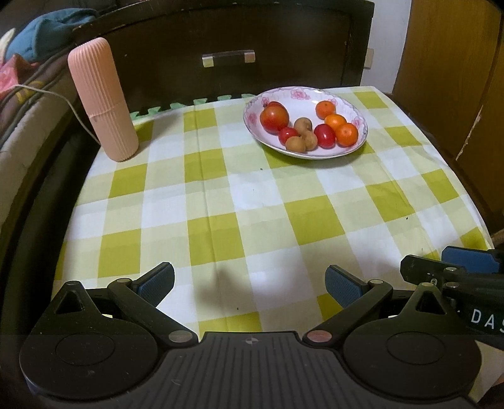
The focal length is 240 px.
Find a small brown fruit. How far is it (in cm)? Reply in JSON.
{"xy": [294, 144], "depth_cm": 28.2}
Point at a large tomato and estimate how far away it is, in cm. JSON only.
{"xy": [273, 118], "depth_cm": 30.3}
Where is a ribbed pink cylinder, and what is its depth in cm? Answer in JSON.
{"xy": [91, 65], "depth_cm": 18.7}
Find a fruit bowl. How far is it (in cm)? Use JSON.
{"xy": [300, 101], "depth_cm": 36.7}
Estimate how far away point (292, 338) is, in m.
0.060
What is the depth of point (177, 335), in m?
0.061
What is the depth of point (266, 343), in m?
0.058
